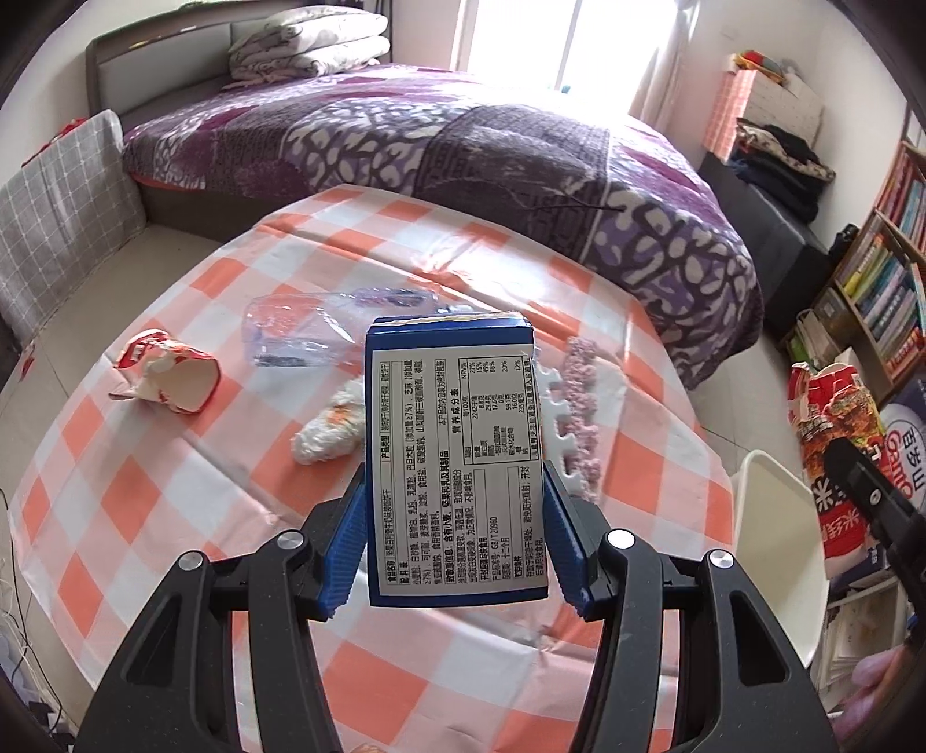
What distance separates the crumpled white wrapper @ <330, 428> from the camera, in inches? 8.6 in
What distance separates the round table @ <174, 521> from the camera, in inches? 7.2 in
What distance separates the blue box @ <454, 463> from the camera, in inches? 4.2 in
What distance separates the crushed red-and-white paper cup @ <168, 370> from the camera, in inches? 8.0 in
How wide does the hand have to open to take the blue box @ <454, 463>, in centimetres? 5.5 cm
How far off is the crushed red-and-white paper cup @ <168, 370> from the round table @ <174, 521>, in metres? 0.111 m
